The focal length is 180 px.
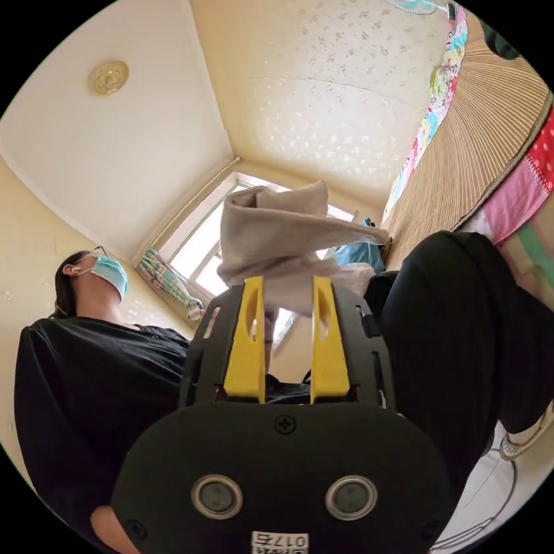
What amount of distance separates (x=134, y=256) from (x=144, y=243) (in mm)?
317

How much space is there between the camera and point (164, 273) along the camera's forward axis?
2.404m

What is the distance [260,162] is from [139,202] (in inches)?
88.92

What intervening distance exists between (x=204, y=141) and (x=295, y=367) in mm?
3778

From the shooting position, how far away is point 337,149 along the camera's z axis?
2080mm

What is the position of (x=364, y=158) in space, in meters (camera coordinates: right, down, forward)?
(1.131, -1.574, 1.962)

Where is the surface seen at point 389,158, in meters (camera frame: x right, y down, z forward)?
(1.374, -1.482, 1.730)

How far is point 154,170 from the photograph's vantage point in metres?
2.245

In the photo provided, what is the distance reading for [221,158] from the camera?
313.2cm

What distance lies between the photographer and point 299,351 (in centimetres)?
196.6

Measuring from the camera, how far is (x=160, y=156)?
2.164 meters

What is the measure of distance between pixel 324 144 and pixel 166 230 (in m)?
2.857

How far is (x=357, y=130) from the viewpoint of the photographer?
1.688 meters

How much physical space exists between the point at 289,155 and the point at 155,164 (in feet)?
7.076

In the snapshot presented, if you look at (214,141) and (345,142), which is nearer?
(345,142)

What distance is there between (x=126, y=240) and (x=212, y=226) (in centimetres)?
155.4

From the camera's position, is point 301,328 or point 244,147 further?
point 244,147

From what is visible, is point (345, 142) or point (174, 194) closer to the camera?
point (345, 142)

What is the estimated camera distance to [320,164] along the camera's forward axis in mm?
2446

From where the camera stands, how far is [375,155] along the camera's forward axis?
1.826 meters

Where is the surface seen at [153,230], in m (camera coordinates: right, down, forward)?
(-2.211, -0.847, 2.809)
